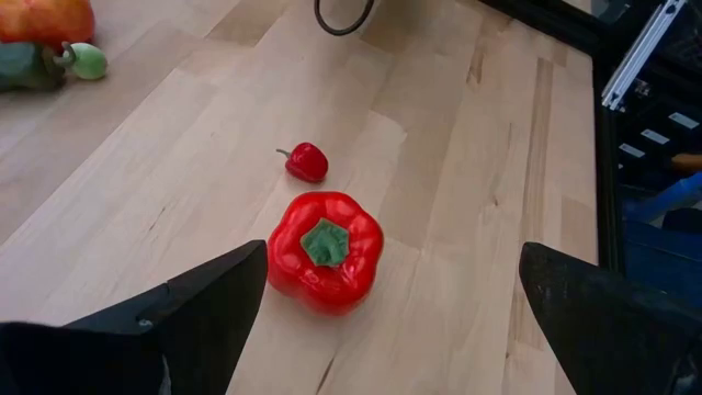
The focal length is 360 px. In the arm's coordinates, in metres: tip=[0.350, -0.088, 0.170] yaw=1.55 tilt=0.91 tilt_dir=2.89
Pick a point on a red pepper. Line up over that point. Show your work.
Red pepper: pixel (325, 241)
Spot straight below the gripper: (301, 346)
Offset right in the image ≈ -0.001 m
Offset up in the image ≈ 0.048 m
Image right, in the arm's axes = (cos(yaw), sin(yaw)) = (cos(1.55), sin(1.55)) = (0.021, 1.000)
Image up, in the arm's axes = (-sin(yaw), cos(yaw)) = (-1.000, 0.021)
Move = offset right × image right + offset up × image up = -0.001 × (0.021, 1.000) + 0.048 × (-1.000, 0.021) = (-0.048, 0.000) m
New position = tip + move = (0.350, -0.088) + (-0.048, 0.000) = (0.302, -0.088) m
Distance to move = √((-0.048)² + 0.000²) = 0.048 m
Already lined up (within 0.02 m)? 0.048 ≥ 0.02, so no
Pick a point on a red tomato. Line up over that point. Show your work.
Red tomato: pixel (47, 22)
Spot straight below the gripper: (301, 346)
Offset right in the image ≈ -0.226 m
Offset up in the image ≈ 0.225 m
Image right, in the arm's axes = (cos(yaw), sin(yaw)) = (cos(1.55), sin(1.55)) = (0.021, 1.000)
Image up, in the arm's axes = (-sin(yaw), cos(yaw)) = (-1.000, 0.021)
Move = offset right × image right + offset up × image up = -0.226 × (0.021, 1.000) + 0.225 × (-1.000, 0.021) = (-0.230, -0.221) m
New position = tip + move = (0.350, -0.088) + (-0.230, -0.221) = (0.120, -0.309) m
Distance to move = √((-0.230)² + (-0.221)²) = 0.319 m
Already lined up (within 0.02 m)? 0.319 ≥ 0.02, so no
